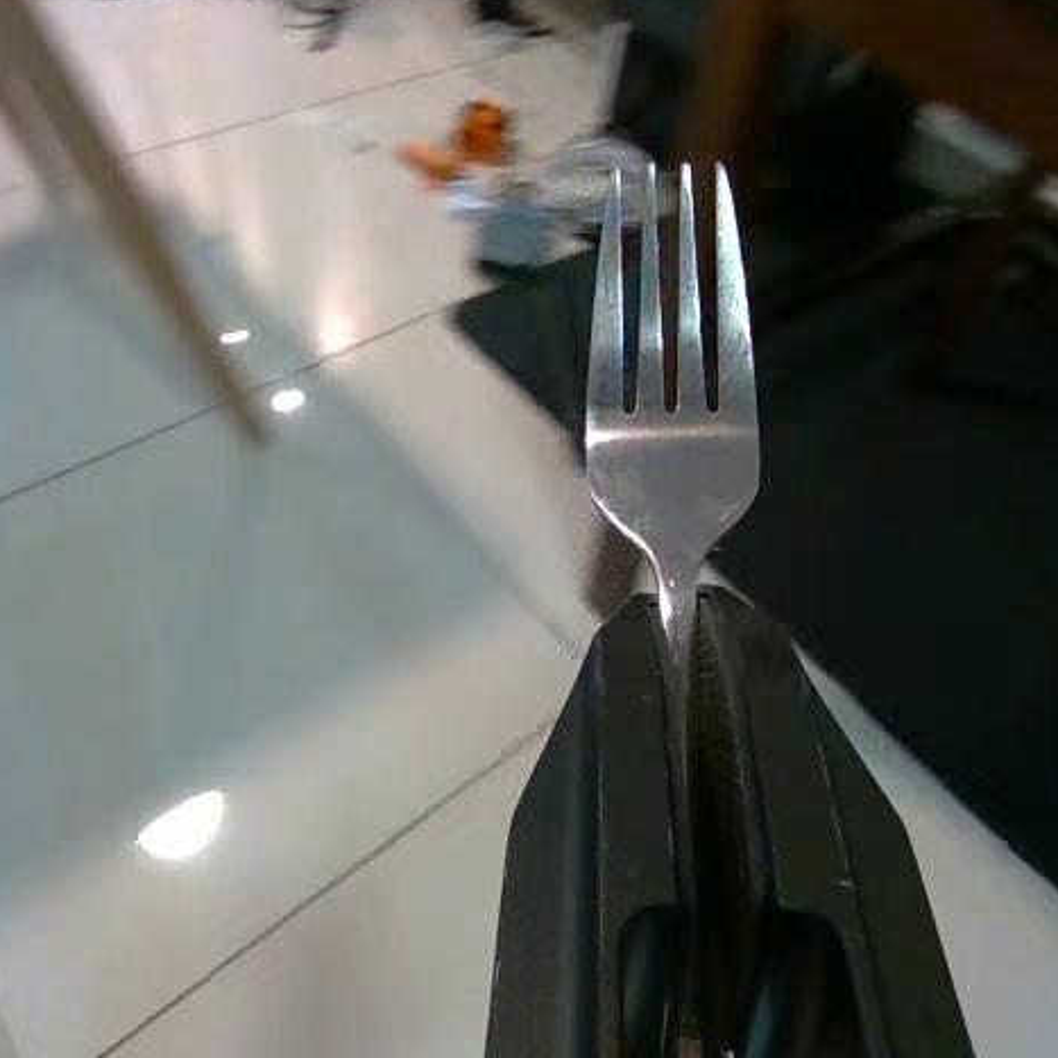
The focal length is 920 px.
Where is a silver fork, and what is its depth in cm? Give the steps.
Pixel: (671, 470)
Endpoints: (587, 467), (757, 467)
Size in pixels = 757 - 587 = 170 px
Real size ~ 2.3 cm
Distance from the camera = focal length * real size / size in pixels = 920 * 2.3 / 170 = 12.4 cm
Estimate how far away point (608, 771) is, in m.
0.074
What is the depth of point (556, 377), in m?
1.136
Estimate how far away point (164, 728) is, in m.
0.820
